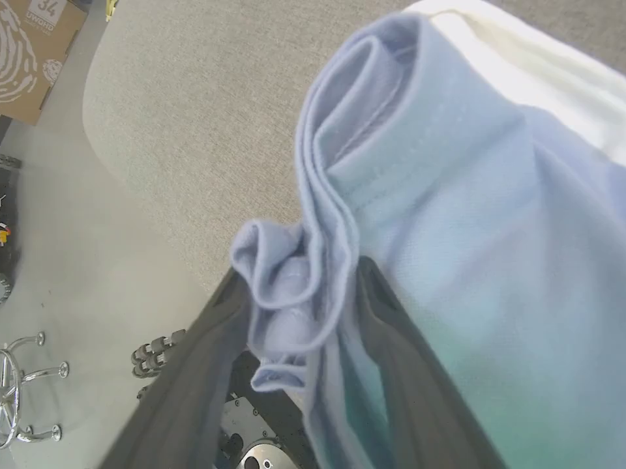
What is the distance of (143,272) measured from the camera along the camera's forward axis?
884mm

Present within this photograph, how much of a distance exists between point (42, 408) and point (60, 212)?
70.8 centimetres

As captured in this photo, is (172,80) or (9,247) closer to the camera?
(172,80)

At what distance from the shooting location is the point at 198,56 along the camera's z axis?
24.4cm

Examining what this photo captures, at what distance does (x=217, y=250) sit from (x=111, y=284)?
0.918m

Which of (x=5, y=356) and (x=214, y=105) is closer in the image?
(x=214, y=105)

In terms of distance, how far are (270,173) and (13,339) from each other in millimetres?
1598

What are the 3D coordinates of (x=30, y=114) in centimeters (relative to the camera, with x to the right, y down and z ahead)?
(-158.2, -67.6, 165.1)

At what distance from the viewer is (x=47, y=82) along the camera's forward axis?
1627 millimetres

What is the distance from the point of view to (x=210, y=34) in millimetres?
238

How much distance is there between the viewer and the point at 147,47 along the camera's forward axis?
11.20 inches

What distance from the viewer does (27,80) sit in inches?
61.61

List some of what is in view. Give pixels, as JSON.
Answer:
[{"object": "blue cloth", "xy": [495, 227]}]

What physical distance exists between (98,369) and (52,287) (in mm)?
445

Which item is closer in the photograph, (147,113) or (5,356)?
(147,113)

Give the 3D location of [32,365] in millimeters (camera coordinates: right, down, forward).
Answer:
(-1013, 474, 1067)

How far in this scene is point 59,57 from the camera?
160.5 centimetres

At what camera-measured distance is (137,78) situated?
289 mm
